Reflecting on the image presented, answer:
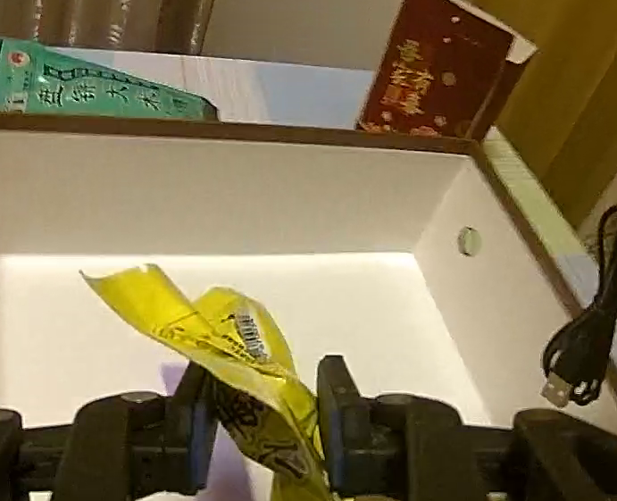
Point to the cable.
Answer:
(607, 300)

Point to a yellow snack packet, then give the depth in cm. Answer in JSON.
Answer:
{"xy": [249, 354], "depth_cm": 13.2}

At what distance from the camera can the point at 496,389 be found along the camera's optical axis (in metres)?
0.436

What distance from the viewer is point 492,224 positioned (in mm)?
441

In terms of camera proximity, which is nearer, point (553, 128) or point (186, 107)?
point (186, 107)

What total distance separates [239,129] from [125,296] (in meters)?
0.261

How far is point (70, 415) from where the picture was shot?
1.138 ft

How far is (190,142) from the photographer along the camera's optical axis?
37.9 cm

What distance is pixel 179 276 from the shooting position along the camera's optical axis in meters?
0.442

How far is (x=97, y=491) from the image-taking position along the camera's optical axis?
7.4 centimetres

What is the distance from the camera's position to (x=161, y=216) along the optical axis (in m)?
0.419

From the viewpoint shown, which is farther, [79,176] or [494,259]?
[494,259]

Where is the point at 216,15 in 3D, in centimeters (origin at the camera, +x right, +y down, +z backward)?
(-20.9, -53.8, -145.4)

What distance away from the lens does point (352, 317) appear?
1.532ft

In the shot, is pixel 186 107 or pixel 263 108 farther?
pixel 263 108

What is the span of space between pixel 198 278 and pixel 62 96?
18.2cm

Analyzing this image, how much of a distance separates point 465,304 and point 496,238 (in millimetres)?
57

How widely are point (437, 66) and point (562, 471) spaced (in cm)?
50.3

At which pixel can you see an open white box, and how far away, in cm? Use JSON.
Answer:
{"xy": [0, 211], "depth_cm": 37.4}

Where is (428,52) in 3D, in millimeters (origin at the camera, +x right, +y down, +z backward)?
(103, -167, -542)
